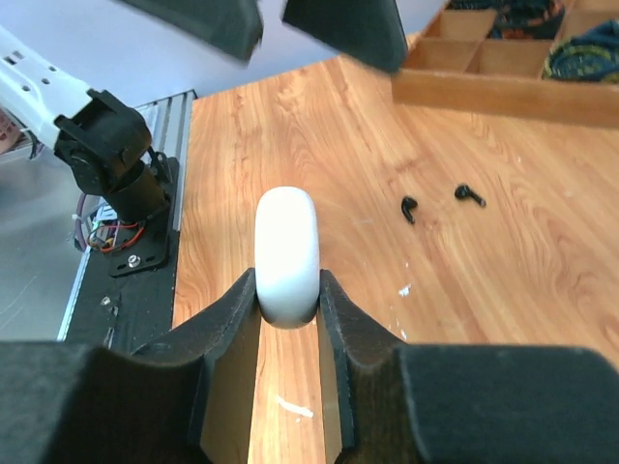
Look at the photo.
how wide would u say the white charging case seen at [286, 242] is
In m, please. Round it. Roughly 0.02 m.
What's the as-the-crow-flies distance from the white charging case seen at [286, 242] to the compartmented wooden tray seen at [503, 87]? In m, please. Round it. Roughly 0.43 m.
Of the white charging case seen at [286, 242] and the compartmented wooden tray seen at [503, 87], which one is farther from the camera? The compartmented wooden tray.
